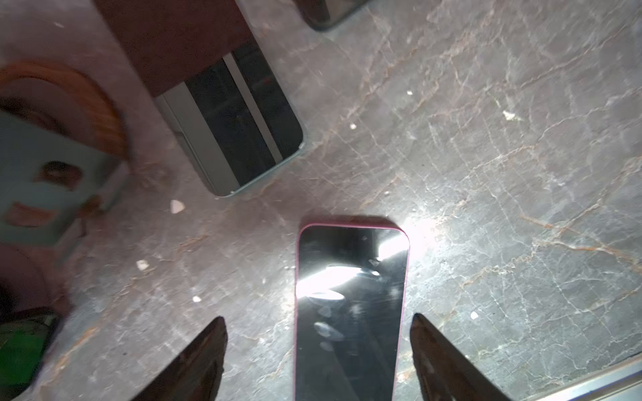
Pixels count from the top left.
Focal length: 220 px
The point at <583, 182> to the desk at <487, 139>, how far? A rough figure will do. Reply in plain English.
It comes to 7 cm.
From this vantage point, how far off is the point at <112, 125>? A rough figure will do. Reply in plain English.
Around 14 cm.
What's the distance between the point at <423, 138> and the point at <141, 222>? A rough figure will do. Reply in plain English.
About 19 cm.
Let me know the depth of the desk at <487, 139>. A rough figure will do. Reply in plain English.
It's roughly 14 cm from the lens.
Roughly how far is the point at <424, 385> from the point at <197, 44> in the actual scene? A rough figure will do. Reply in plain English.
Straight line: 19 cm.
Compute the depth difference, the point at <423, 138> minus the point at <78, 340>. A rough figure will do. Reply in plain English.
Approximately -3 cm.
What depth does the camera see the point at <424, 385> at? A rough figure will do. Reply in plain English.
Maybe 8 cm.
